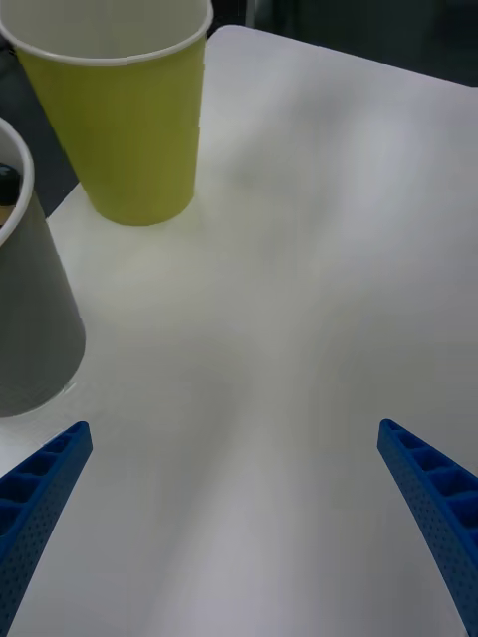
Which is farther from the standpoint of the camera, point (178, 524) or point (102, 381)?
point (102, 381)

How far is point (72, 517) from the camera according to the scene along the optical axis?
35.8 centimetres

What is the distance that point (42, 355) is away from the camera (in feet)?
1.14

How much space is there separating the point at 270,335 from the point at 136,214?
0.795 feet

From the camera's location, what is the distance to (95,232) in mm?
531

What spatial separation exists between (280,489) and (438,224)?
0.45 meters

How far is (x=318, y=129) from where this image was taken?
0.68m

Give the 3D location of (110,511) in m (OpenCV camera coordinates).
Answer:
(-0.118, 0.178, 0.362)

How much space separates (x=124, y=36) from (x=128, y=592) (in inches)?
23.63

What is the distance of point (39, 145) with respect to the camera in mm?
1665

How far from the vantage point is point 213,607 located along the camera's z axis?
32.9 centimetres

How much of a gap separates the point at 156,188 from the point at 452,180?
1.559ft

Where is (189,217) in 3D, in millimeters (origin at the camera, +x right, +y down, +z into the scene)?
(-68, -147, 556)

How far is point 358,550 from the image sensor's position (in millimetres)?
356

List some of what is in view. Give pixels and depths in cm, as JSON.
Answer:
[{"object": "green bin", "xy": [125, 119], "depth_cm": 39.3}, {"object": "gray bin", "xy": [29, 300], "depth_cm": 29.0}]

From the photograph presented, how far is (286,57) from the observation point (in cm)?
79.4

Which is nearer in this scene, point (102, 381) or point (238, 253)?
point (102, 381)
